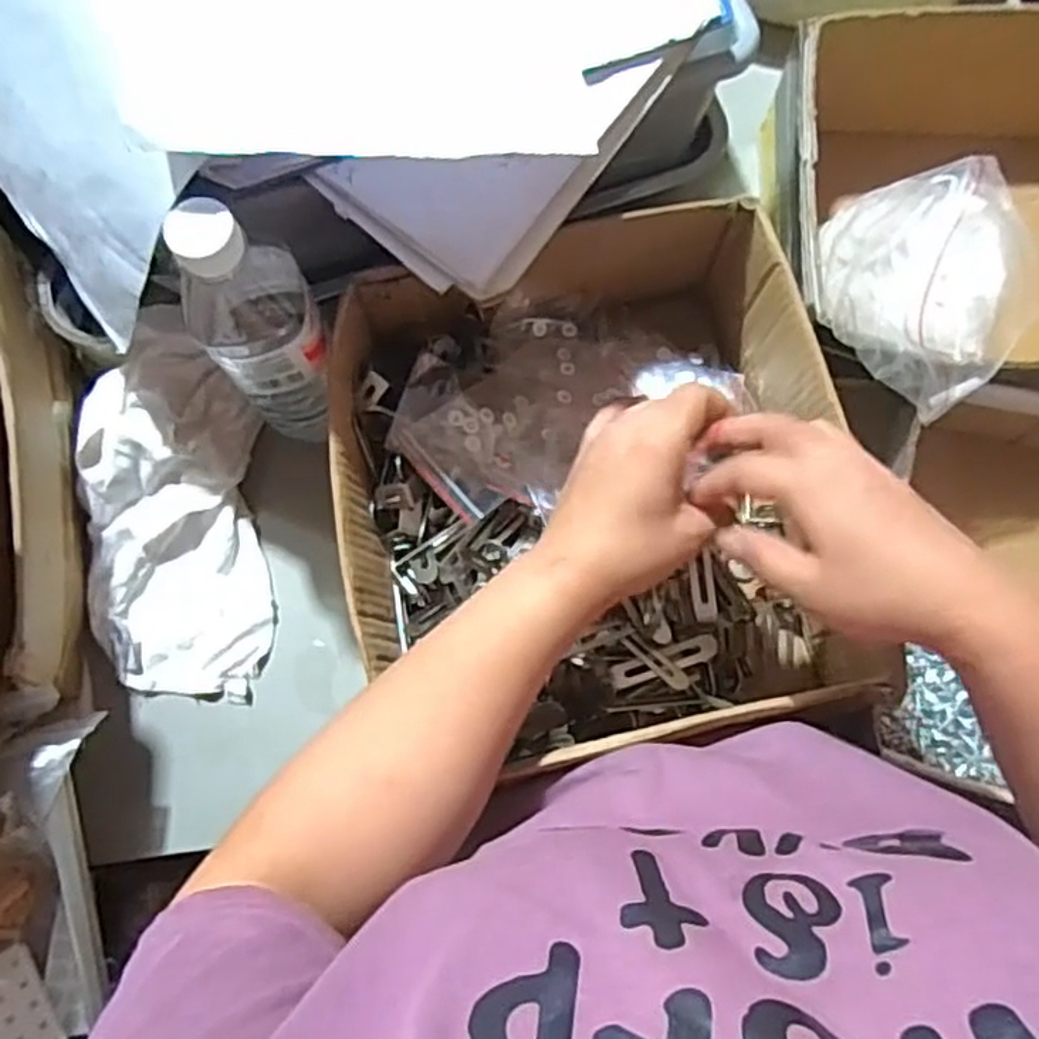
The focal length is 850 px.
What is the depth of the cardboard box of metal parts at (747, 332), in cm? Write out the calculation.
Edge pixels: (330, 426), (847, 426)
Actual size: about 31.1 cm
Apparent size = 847 - 330 = 517 px
Distance from the camera = focal length * actual size / apparent size = 850 * 31.1 / 517 = 51.1 cm
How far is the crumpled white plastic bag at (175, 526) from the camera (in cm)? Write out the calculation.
Edge pixels: (157, 306), (188, 696)
Actual size: about 26.2 cm
Apparent size = sqrt((188 - 157)^2 + (696 - 306)^2) = 391 px
Distance from the camera = focal length * actual size / apparent size = 850 * 26.2 / 391 = 57.0 cm
